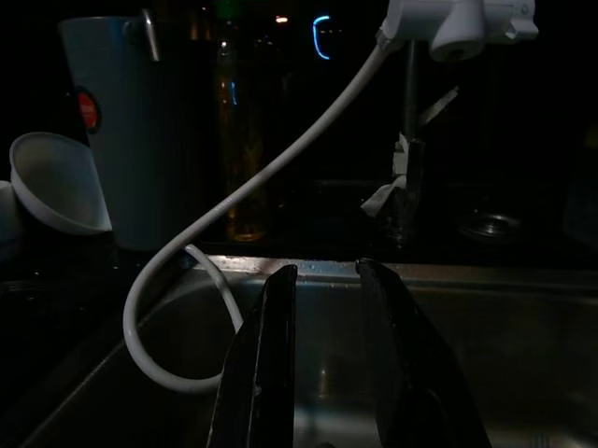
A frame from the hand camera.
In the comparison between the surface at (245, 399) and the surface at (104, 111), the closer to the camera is the surface at (245, 399).
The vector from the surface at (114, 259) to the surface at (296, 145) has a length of 0.240 m.
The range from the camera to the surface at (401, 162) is 0.414 m.
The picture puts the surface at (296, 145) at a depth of 0.365 m.
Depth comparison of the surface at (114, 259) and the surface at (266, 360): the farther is the surface at (114, 259).
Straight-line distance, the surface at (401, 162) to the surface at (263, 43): 0.202 m.
